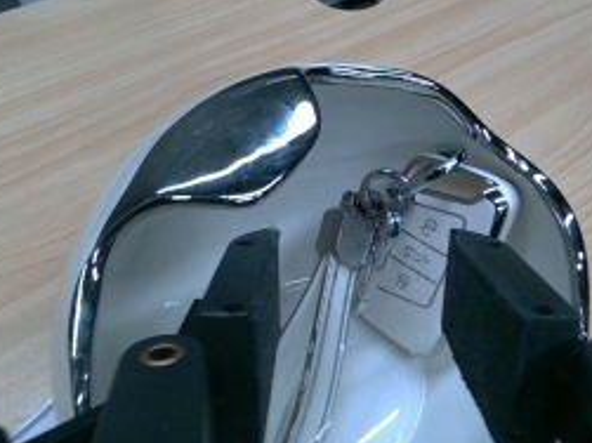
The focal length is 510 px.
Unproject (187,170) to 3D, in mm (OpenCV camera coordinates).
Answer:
(-21, -10, 100)

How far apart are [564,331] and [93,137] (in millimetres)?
240

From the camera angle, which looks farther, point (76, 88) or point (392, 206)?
point (76, 88)

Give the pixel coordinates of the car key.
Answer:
(421, 272)

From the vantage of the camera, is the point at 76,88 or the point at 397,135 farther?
the point at 76,88

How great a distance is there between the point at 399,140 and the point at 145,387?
10.4 cm

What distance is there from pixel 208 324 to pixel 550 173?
0.756ft

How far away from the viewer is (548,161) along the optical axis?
10.09 inches

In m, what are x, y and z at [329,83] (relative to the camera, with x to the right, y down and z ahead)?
(0.008, -0.035, 0.130)

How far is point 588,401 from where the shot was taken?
65 millimetres

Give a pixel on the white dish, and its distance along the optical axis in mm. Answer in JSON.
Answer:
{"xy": [522, 182], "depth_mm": 139}

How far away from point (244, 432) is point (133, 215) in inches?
1.81

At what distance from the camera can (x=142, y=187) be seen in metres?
0.10

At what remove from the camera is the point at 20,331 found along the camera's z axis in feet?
0.67

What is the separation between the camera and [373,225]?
0.501 ft

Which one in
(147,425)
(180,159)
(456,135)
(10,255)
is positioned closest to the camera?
(147,425)

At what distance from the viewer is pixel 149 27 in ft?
1.00

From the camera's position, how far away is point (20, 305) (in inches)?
8.27

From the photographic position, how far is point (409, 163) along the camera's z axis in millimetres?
148
